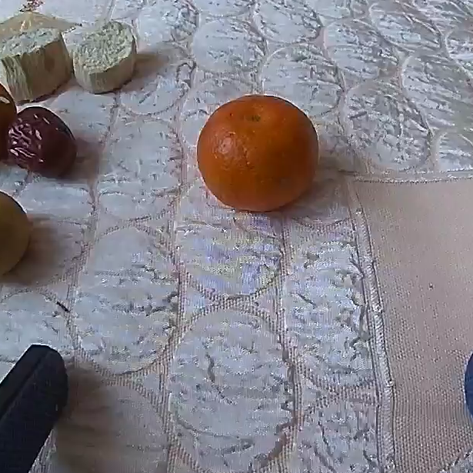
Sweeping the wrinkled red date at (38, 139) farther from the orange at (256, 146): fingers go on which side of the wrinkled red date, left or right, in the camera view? Right
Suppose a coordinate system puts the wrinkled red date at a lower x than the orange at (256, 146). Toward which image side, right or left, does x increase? Right
